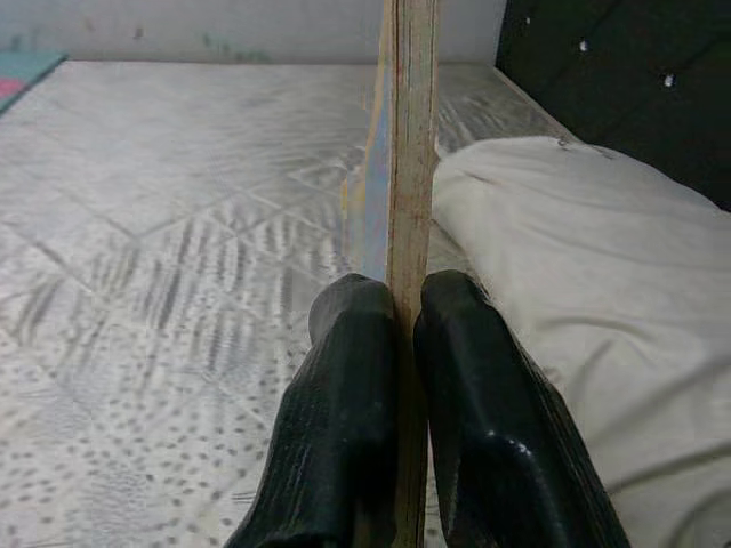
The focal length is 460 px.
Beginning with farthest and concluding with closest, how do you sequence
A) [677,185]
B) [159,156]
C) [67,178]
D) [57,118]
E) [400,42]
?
1. [57,118]
2. [159,156]
3. [67,178]
4. [677,185]
5. [400,42]

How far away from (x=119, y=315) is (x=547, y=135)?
90.4 centimetres

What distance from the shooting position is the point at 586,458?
63 millimetres

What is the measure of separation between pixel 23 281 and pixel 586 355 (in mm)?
652

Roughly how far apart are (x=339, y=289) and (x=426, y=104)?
0.038m

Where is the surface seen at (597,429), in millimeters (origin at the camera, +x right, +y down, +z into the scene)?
(178, 124, 359)

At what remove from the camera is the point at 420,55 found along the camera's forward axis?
8.3cm

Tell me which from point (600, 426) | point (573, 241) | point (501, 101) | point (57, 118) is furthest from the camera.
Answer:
point (501, 101)

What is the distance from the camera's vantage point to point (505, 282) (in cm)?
49.8

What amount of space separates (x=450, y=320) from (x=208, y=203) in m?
0.727

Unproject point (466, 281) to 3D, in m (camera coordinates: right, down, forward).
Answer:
(0.018, 0.002, 0.084)

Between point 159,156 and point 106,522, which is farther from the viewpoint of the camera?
point 159,156

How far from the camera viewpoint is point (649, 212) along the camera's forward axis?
1.586ft

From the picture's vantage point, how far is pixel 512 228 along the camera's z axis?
0.519 m

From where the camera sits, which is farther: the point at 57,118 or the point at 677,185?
the point at 57,118

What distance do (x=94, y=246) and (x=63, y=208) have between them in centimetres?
12.9

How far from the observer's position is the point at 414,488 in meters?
0.094

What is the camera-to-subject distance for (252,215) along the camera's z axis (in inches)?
28.37

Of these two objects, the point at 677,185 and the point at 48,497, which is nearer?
the point at 48,497

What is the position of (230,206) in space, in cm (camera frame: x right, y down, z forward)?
(-21.9, -10.3, 73.7)

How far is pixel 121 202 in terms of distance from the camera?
0.732 m

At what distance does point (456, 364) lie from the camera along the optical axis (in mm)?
68

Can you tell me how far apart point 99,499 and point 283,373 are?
188 mm
